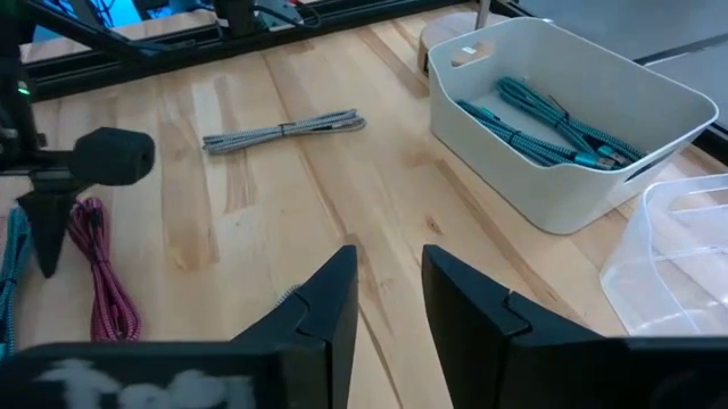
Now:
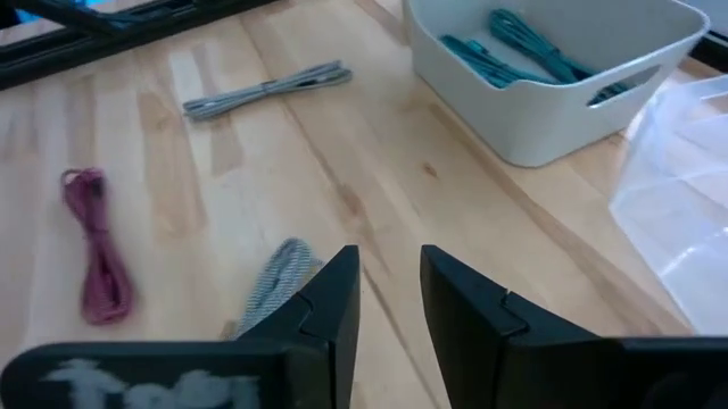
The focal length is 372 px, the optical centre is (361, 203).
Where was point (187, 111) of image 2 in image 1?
[205, 145]
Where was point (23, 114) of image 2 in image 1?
[46, 131]
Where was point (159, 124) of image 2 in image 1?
[178, 154]
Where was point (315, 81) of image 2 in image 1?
[331, 126]
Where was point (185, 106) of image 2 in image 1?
[205, 140]
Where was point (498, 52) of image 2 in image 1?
[505, 115]
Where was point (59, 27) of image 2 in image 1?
[87, 49]
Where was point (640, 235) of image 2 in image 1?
[629, 311]
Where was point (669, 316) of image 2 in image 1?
hidden
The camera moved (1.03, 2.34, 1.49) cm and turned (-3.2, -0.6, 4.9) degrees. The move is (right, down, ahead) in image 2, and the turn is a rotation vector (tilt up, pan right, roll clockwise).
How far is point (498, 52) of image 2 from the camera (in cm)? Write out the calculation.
In image 1: (505, 115)
Lens distortion: small
With the camera's turn undone = (505, 115) rotated by (3.2, 0.6, -4.9) degrees = (503, 80)
Shift in y = 80 - 52 = 28 px
Pixels from centre = 80 - 203 = -123 px
Depth = (focal length × move down - pixels from centre × move ahead) / shift = (372 × 2.34 - (-123) × 1.49) / 28 = (870.48 - (-183.27)) / 28 = 1053.75 / 28 = 37.6 cm
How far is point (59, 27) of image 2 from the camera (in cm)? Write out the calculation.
In image 1: (87, 49)
Lens distortion: small
With the camera's turn undone = (87, 49) rotated by (3.2, 0.6, -4.9) degrees = (73, 50)
Shift in y = 50 - 27 = 23 px
Pixels from centre = 50 - 203 = -153 px
Depth = (focal length × move down - pixels from centre × move ahead) / shift = (372 × 2.34 - (-153) × 1.49) / 23 = (870.48 - (-227.97)) / 23 = 1098.45 / 23 = 47.8 cm
